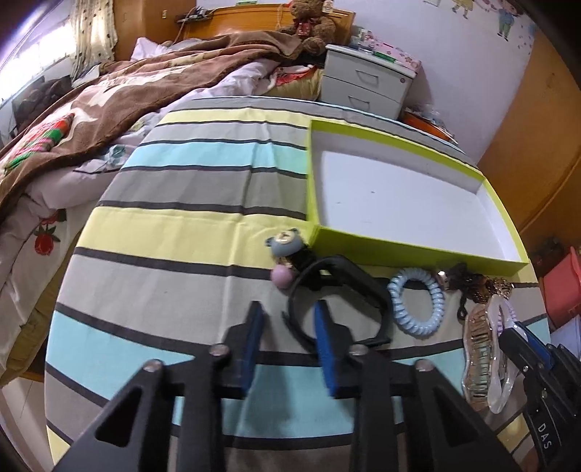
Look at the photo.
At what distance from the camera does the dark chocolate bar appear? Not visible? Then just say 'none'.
none
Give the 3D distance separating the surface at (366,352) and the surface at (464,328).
13.2 centimetres
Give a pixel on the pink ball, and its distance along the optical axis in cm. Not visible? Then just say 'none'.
(282,276), 13.1 centimetres
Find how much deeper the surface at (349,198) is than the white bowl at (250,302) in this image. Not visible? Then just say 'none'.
none
